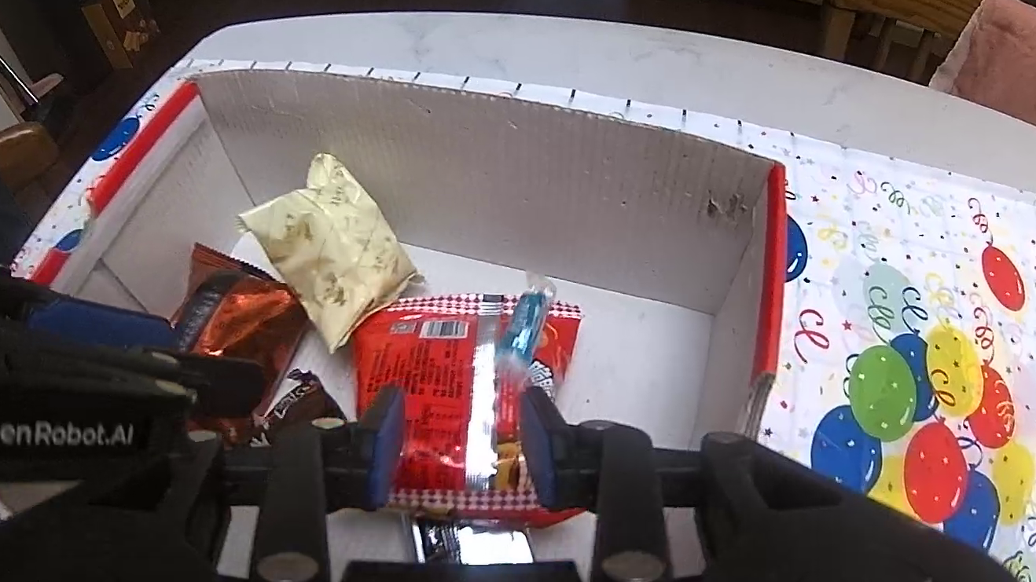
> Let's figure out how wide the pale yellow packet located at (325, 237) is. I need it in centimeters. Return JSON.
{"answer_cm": 5}
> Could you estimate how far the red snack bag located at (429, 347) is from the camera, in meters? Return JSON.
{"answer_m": 0.23}
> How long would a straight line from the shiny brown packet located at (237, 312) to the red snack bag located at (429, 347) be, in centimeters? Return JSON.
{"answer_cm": 9}
